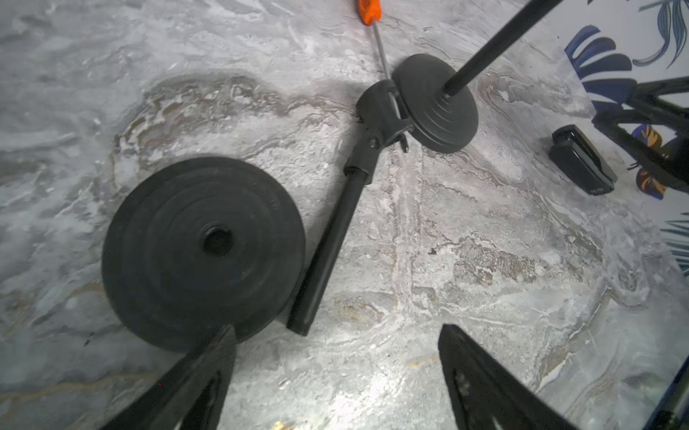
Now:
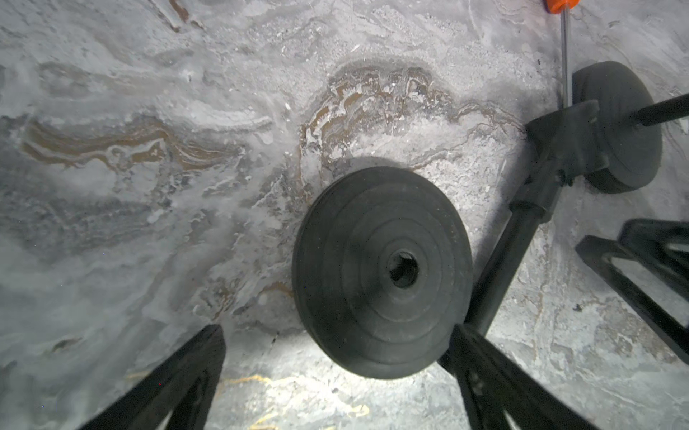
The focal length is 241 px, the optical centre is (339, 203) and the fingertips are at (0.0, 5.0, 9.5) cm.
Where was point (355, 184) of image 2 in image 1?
[162, 174]
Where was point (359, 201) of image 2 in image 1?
[164, 187]
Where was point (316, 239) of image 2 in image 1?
[117, 229]
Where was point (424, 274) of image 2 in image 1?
[240, 240]
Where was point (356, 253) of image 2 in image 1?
[159, 234]
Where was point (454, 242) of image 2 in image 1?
[274, 209]
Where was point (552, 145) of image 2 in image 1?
[368, 119]
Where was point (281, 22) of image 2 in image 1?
[86, 52]
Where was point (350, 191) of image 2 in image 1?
[156, 181]
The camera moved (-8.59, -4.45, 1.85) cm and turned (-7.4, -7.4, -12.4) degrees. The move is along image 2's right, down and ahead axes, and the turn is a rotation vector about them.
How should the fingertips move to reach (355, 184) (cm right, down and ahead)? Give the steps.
In image 1: (162, 174)
Lens distortion: small
With the camera's turn undone = (162, 174) rotated by (7.4, 7.4, 12.4) degrees = (214, 113)
Shift in x = 214 - 355 = -141 px
Pixels from centre = 214 - 339 = -125 px
Depth = (focal length × move right - pixels from centre × move ahead) / shift = (241 × (-8.59) - (-125) × 1.85) / (-141) = (-2070.19 - (-231.25)) / (-141) = -1838.94 / (-141) = 13.0 cm
Right of the camera = (x - centre x) × depth / focal length = (355 - 339) × 13.0 / 241 = 0.9 cm
Down from the camera = (y - centre y) × depth / focal length = (184 - 203) × 13.0 / 241 = -1.0 cm
Offset = (right, down, depth) - fingertips = (0.9, -1.0, 13.0) - (0.0, 5.0, 9.5) = (0.9, -6.0, 3.5) cm
Between the fingers? no
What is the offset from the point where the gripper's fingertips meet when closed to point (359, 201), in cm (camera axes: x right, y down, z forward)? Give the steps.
In image 1: (164, 187)
Lens distortion: small
With the camera's turn undone = (164, 187) rotated by (7.4, 7.4, 12.4) degrees = (214, 126)
Shift in x = 214 - 359 = -145 px
Pixels from centre = 214 - 339 = -125 px
Depth = (focal length × move right - pixels from centre × move ahead) / shift = (241 × (-8.59) - (-125) × 1.85) / (-145) = (-2070.19 - (-231.25)) / (-145) = -1838.94 / (-145) = 12.7 cm
Right of the camera = (x - centre x) × depth / focal length = (359 - 339) × 12.7 / 241 = 1.1 cm
Down from the camera = (y - centre y) × depth / focal length = (201 - 203) × 12.7 / 241 = -0.1 cm
Offset = (right, down, depth) - fingertips = (1.1, -0.1, 12.7) - (0.0, 5.0, 9.5) = (1.1, -5.1, 3.2) cm
Between the fingers? no
